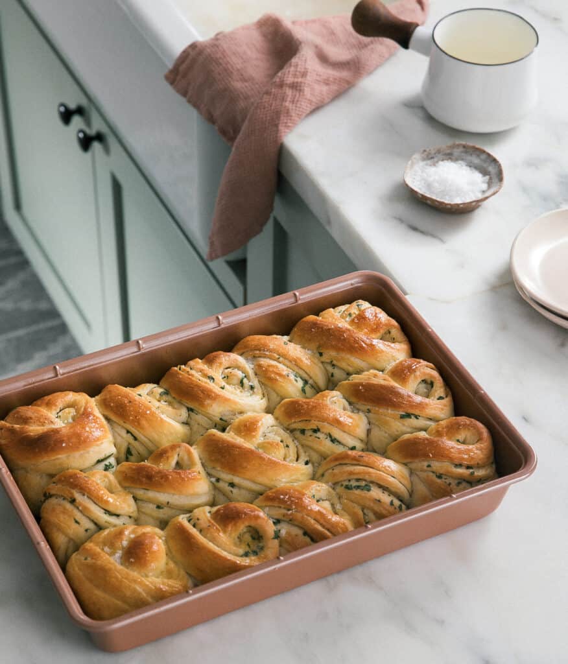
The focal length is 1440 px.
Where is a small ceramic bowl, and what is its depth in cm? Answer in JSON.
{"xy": [468, 159], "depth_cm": 136.1}
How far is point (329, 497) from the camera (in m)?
1.05
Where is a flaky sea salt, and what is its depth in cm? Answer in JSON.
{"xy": [449, 181], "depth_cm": 132.8}
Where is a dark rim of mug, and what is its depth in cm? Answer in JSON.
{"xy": [485, 9], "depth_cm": 143.4}
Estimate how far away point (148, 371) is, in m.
1.14
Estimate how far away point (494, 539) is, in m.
1.09
